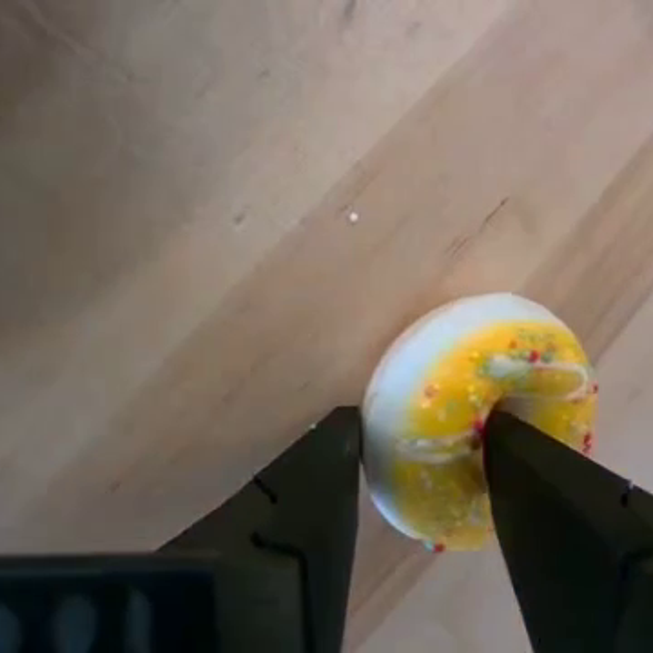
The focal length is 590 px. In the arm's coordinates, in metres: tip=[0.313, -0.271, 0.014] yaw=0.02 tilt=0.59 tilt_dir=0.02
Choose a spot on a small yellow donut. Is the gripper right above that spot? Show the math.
Small yellow donut: pixel (487, 418)
Where the gripper would land: (426, 433)
Offset right in the image ≈ 0.005 m
Offset up in the image ≈ 0.007 m
Image right, in the arm's axes = (cos(yaw), sin(yaw)) = (cos(0.02), sin(0.02)) = (1.000, 0.020)
Image up, in the arm's axes = (-sin(yaw), cos(yaw)) = (-0.020, 1.000)
Move = offset right × image right + offset up × image up = 0.005 × (1.000, 0.020) + 0.007 × (-0.020, 1.000) = (0.005, 0.007) m
Goal = tip + move = (0.313, -0.271) + (0.005, 0.007) = (0.318, -0.264) m
Length of the move = √(0.005² + 0.007²) = 0.009 m
Lined up (within 0.02 m)? 0.009 < 0.02, so yes
